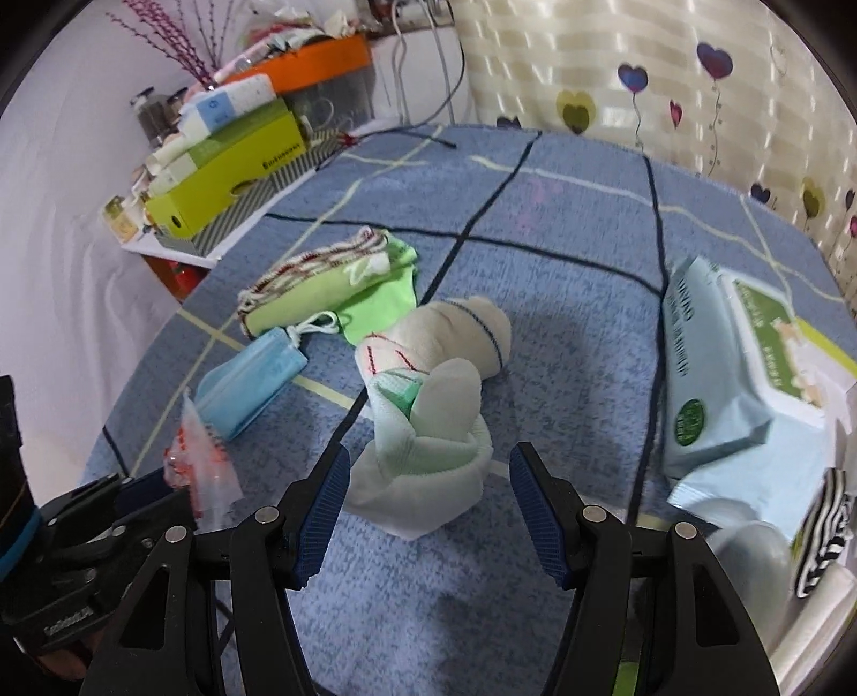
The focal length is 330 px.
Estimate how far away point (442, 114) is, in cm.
51.3
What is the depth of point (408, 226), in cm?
27.5
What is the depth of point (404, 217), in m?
0.286
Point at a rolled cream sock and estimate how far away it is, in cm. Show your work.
Location: (461, 332)
Opposite edges: (362, 341), (511, 337)
Size in the image = sqrt((511 - 362)**2 + (341 - 337)**2) = 149 px
True size ~ 7.5 cm
Depth = focal length * true size / size in the image = 330 * 7.5 / 149 = 16.6 cm
